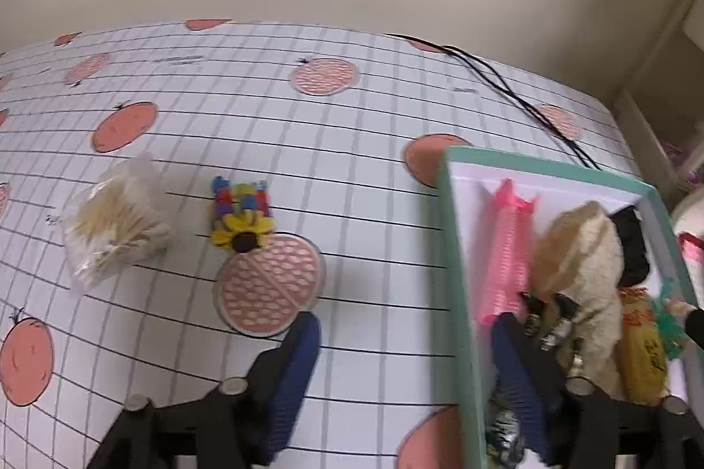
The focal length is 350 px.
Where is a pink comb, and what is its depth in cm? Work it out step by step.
Location: (510, 237)
Edges: (489, 250), (529, 256)
Size in pixels = sqrt((529 - 489)^2 + (256 - 250)^2) = 40 px
Actual size ≈ 2.6 cm
Distance = focal length * actual size / size in pixels = 350 * 2.6 / 40 = 22.8 cm
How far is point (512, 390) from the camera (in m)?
0.087
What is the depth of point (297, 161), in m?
0.248
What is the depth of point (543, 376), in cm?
7.8
